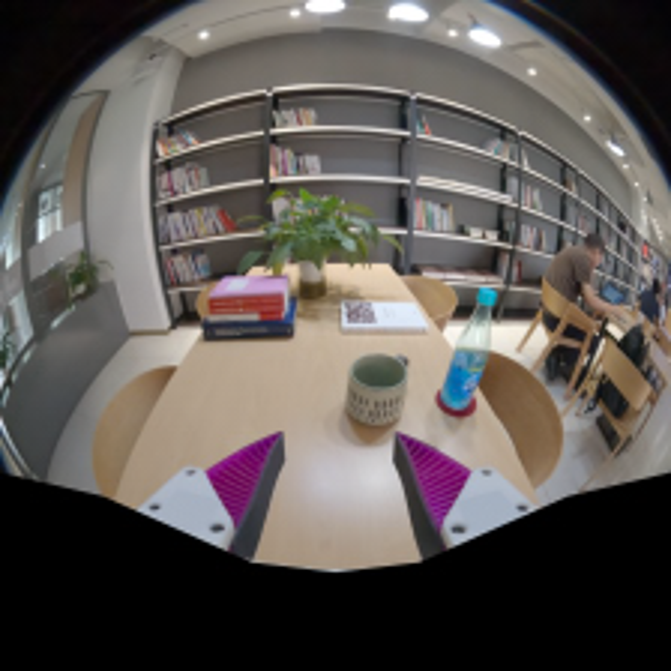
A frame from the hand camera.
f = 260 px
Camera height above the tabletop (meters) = 0.35
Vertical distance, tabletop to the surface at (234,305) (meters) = 0.09
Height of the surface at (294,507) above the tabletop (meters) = 0.00
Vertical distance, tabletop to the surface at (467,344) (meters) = 0.14
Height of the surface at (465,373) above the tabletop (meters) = 0.09
